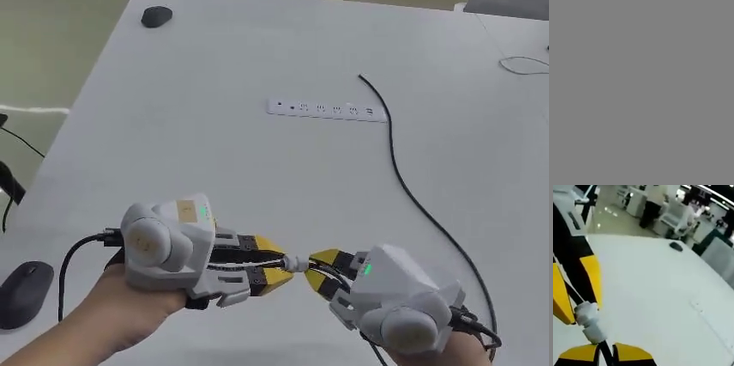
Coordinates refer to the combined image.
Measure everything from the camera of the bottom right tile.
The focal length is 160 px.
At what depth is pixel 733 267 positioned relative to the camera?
1.018 meters

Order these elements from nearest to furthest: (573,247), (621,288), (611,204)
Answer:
(573,247) < (621,288) < (611,204)

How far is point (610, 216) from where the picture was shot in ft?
11.223

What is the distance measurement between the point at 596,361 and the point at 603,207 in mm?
4267

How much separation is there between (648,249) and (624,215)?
139.37 inches

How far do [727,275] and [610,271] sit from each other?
0.916 metres

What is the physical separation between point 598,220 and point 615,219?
61.1 cm

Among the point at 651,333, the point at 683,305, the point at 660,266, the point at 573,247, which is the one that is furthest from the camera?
the point at 660,266

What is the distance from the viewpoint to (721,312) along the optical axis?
63.9 cm

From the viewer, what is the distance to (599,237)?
0.635 metres

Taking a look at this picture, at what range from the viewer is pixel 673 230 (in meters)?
2.876

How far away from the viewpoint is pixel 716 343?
463 millimetres

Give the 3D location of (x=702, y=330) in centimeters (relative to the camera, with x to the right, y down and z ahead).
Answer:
(21.1, 18.2, 47.9)

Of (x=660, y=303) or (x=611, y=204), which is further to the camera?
(x=611, y=204)

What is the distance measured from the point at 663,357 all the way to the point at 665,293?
9.58 inches

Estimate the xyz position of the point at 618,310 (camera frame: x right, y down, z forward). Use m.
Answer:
(-0.060, 0.086, 0.379)

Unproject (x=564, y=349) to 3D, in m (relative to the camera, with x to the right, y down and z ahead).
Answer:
(-0.136, 0.140, 0.235)

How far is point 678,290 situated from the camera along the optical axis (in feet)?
1.950

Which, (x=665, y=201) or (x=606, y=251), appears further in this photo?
(x=665, y=201)

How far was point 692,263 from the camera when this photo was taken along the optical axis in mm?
929

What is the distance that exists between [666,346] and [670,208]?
298.1 cm

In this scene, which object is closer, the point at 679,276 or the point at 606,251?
the point at 606,251

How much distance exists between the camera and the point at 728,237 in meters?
2.300
